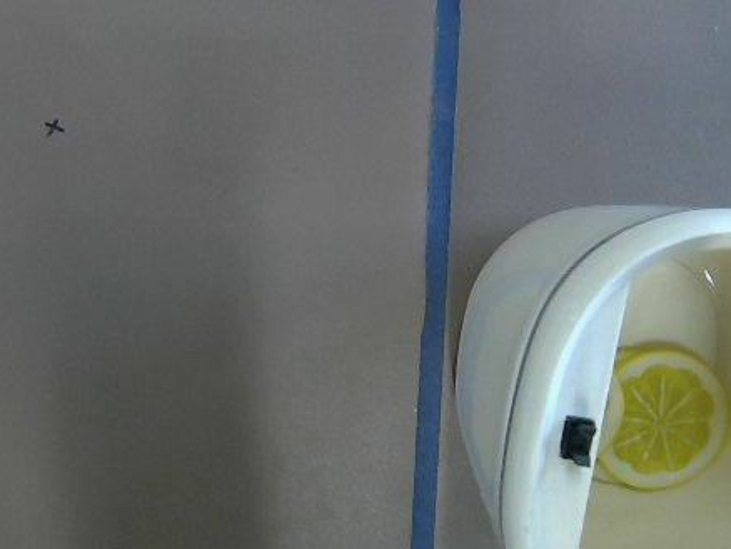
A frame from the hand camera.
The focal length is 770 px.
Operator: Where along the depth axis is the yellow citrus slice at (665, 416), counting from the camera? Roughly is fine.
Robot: About 0.34 m
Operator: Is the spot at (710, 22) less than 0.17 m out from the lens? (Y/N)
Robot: N
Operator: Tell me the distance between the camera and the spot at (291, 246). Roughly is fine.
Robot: About 0.33 m
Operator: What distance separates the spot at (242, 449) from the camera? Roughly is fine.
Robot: About 0.34 m
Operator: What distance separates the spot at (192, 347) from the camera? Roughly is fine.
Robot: About 0.34 m
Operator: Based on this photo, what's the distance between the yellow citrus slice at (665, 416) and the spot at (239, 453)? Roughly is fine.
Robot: About 0.18 m
